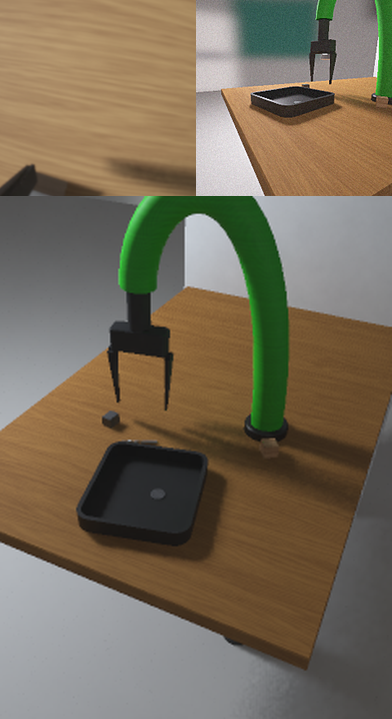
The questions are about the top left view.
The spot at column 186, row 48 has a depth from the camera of 12.2 centimeters.
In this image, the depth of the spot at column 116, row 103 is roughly 13.1 centimeters.
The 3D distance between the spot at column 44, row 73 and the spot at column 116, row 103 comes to 4.6 centimeters.
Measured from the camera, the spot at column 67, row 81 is 13.1 centimeters away.
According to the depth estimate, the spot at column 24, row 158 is 14.3 centimeters from the camera.
